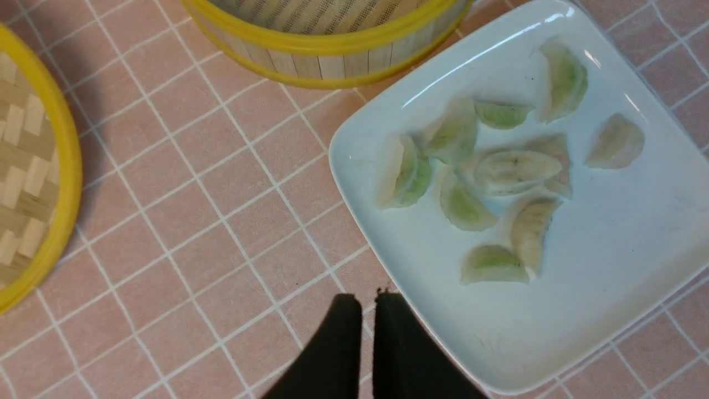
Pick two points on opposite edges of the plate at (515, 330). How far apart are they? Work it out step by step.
True span ≈ 23.6 cm
Edge pixels: (434, 58), (625, 327)
Span in pixels = sqrt((625 - 434)^2 + (327 - 58)^2) = 330 px
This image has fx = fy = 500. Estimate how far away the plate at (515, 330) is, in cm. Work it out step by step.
Distance from the camera = focal length * true span / span in pixels = 500 * 23.6 / 330 = 35.8 cm
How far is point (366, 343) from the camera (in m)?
0.112
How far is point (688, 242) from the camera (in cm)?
36.3
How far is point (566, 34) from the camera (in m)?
0.387
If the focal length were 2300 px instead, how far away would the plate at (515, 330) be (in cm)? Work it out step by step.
Distance from the camera = focal length * true span / span in pixels = 2300 * 23.6 / 330 = 164.5 cm
